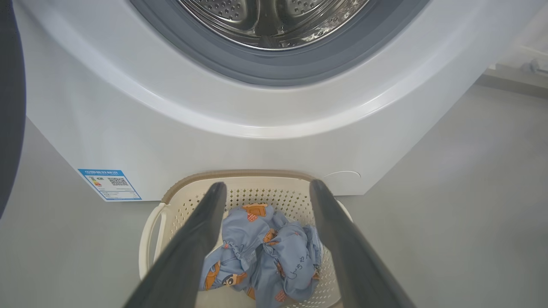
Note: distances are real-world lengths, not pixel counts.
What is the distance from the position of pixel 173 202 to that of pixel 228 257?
12.1 cm

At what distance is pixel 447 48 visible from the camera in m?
0.254

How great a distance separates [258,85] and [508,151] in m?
1.129

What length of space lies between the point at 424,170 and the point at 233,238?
636 millimetres

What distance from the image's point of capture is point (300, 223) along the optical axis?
0.439 m

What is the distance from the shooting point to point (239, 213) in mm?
372

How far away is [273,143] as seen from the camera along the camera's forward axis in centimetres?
34.1

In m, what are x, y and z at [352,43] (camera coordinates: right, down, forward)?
(0.099, -0.130, 0.260)

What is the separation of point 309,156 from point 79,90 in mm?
326

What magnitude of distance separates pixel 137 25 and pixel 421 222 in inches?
27.08

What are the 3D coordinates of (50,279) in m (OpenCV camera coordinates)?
(-0.370, 0.220, 0.334)

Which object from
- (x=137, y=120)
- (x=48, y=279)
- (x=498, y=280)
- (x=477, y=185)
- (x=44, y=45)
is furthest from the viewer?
(x=477, y=185)

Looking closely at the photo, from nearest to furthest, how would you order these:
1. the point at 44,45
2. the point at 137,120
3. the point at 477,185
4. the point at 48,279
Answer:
the point at 44,45 → the point at 137,120 → the point at 48,279 → the point at 477,185

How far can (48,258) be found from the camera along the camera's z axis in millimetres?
352

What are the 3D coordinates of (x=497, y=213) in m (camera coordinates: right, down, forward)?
(0.670, 0.192, 0.599)

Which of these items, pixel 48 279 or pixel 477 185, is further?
pixel 477 185

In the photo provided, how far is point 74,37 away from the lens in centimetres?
19.4

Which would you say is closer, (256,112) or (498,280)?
(256,112)

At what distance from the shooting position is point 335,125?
330 mm

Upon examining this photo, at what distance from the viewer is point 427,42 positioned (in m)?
0.251

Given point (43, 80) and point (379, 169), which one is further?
point (379, 169)

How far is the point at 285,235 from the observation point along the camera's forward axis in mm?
354

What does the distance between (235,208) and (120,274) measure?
224 mm
